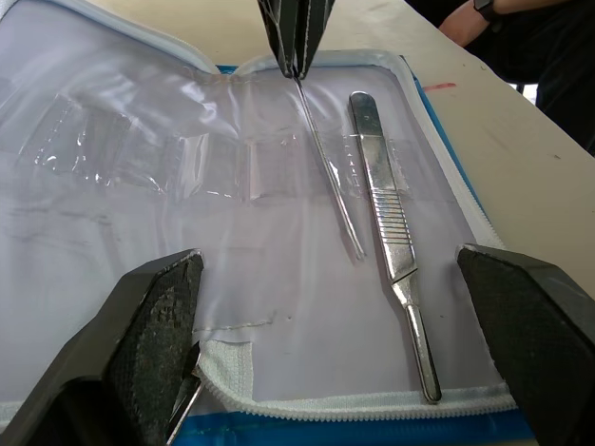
Is the point at (354,93) or the point at (425,362) the nearer one? Answer: It's the point at (425,362).
nearer the camera? the point at (7,308) or the point at (75,130) Answer: The point at (7,308) is closest.
Say the depth of the point at (491,287). Roughly is fine. Answer: It's roughly 8 centimetres from the lens.
Depth order question: does the point at (426,109) come after the point at (95,160) going away from the camera? Answer: Yes.
